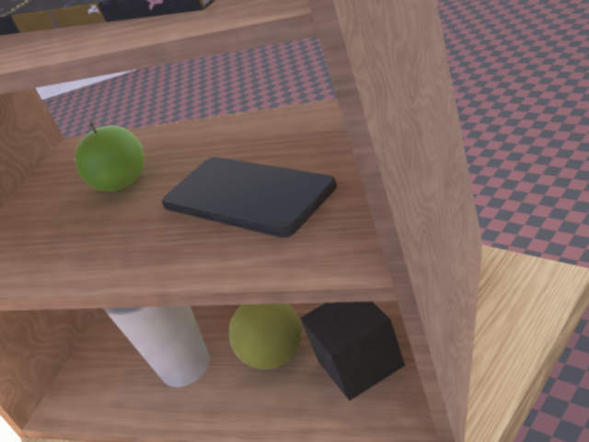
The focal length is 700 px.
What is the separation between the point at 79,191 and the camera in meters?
0.655

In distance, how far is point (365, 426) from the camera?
567mm

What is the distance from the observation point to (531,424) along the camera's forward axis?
1249 mm

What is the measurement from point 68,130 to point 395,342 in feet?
8.842

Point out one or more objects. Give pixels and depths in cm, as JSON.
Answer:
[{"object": "ball", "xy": [265, 334], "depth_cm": 60.8}]

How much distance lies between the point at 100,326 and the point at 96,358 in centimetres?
5.0

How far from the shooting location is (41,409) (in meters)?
0.700

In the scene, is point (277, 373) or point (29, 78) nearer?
point (29, 78)

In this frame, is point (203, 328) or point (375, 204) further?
point (203, 328)

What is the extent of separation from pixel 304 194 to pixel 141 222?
0.147 metres

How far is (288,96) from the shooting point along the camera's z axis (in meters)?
2.620

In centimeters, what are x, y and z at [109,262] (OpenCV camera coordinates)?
(-14.3, 3.3, 54.1)

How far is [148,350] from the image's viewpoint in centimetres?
62.9

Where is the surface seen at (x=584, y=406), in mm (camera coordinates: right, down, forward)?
(519, 331, 1244)

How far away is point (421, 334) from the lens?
0.445 meters

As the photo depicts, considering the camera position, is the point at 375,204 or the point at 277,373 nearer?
the point at 375,204

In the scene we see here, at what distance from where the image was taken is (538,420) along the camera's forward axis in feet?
4.102

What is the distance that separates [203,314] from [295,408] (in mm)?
180
